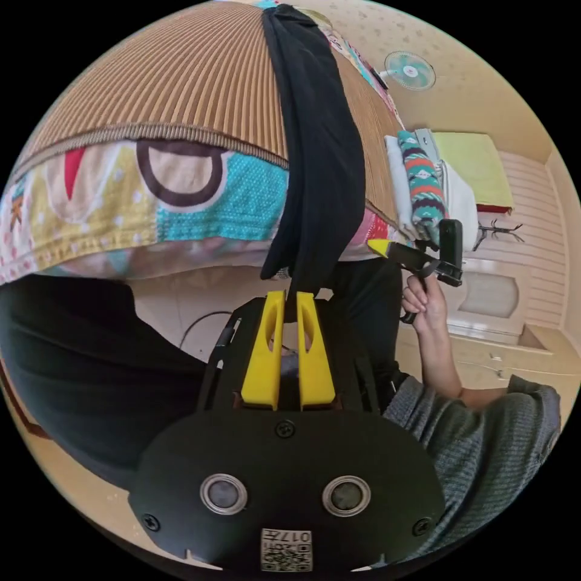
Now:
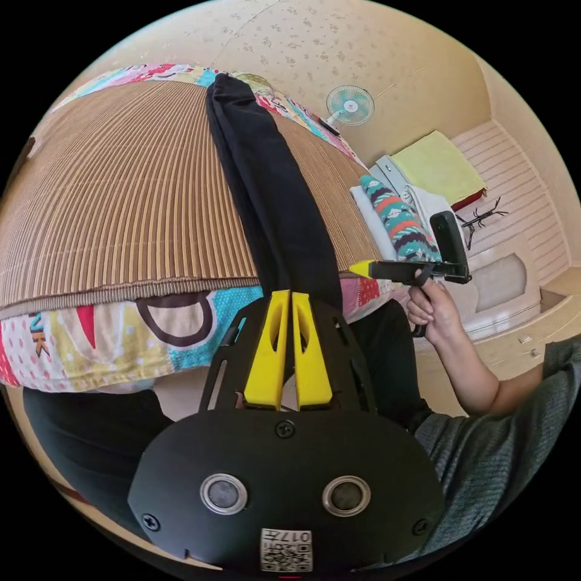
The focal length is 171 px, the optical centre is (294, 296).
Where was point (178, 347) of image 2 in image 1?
[170, 206]
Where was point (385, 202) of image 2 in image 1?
[417, 161]
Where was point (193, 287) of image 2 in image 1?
[209, 139]
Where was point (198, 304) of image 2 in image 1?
[209, 159]
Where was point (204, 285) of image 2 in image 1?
[223, 141]
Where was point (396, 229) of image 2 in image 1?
[420, 189]
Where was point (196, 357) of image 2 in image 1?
[187, 227]
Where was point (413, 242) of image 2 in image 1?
[432, 207]
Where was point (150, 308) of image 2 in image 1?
[151, 151]
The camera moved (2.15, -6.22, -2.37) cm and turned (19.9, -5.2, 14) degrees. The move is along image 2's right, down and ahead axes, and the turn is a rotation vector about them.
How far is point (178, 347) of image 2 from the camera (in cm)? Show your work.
Match in image 1: (170, 206)
Lens distortion: too large to triangulate
Estimated depth ~ 15.5 cm
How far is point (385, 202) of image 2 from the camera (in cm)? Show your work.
Match in image 1: (417, 161)
Lens distortion: too large to triangulate
Estimated depth ~ 51.8 cm
